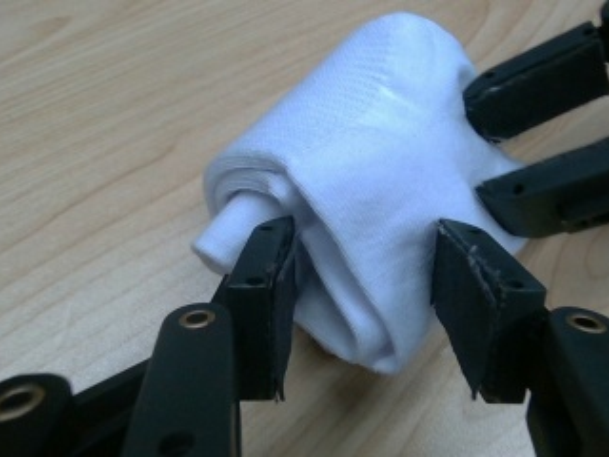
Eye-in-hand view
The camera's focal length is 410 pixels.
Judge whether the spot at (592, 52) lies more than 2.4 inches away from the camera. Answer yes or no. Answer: yes
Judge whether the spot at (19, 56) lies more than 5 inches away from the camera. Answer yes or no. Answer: yes
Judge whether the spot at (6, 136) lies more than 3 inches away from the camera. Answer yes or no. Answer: yes
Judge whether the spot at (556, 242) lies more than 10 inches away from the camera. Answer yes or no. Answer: no
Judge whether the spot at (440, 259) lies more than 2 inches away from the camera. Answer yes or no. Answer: yes
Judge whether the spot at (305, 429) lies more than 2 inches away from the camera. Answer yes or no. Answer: yes
